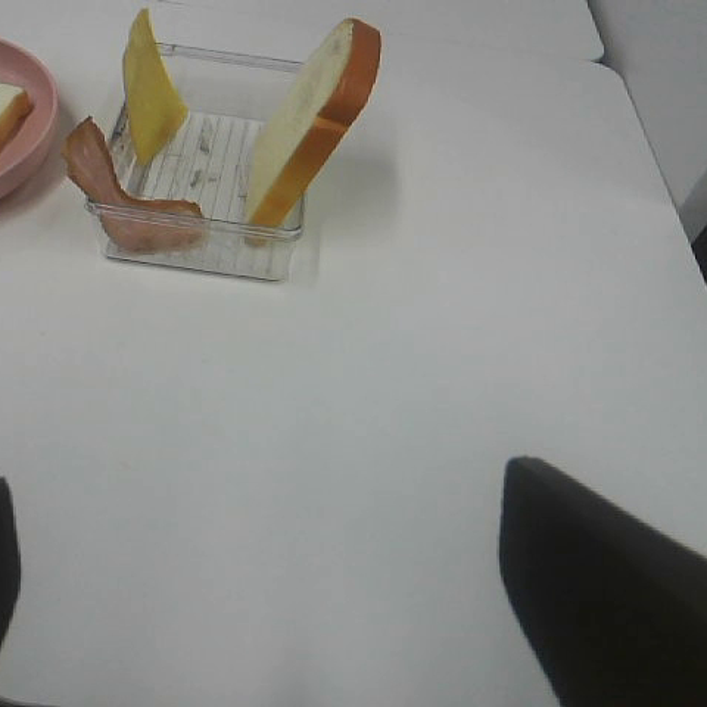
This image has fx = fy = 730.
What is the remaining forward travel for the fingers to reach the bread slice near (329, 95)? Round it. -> approximately 13in
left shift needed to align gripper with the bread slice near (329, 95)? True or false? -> false
